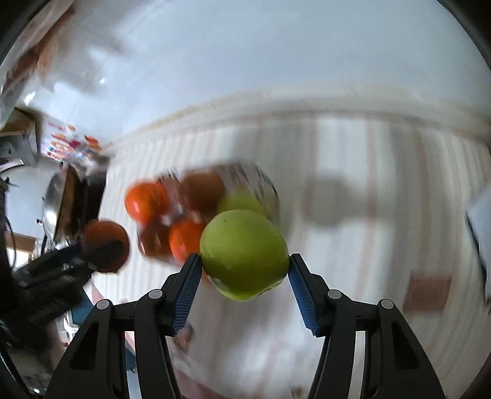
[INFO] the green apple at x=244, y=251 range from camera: 10 cm
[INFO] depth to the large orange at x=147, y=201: 25 cm
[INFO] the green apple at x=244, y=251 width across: 5 cm
